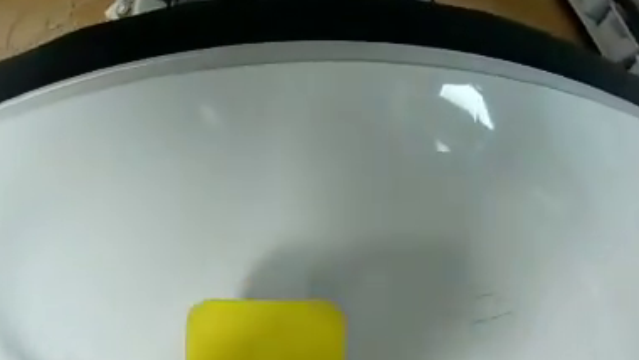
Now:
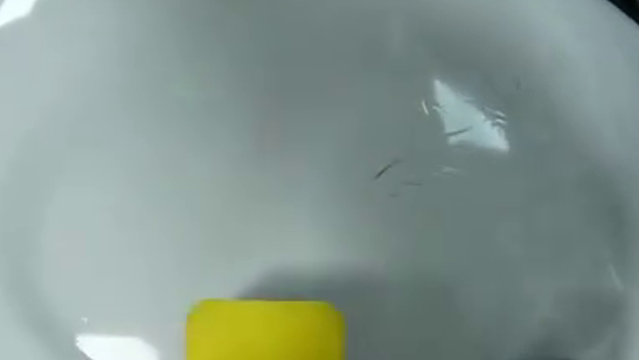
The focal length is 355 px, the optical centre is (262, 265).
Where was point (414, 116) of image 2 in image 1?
out of view
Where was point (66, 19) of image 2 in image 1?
out of view
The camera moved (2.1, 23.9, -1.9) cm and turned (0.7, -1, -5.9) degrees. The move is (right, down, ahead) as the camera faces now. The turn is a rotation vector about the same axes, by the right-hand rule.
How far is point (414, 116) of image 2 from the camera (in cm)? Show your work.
Same point in image 1: out of view, so can't triangulate
Estimated depth ≈ 16.0 cm
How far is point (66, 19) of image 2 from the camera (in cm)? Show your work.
Same point in image 1: out of view, so can't triangulate
Estimated depth ≈ 17.6 cm
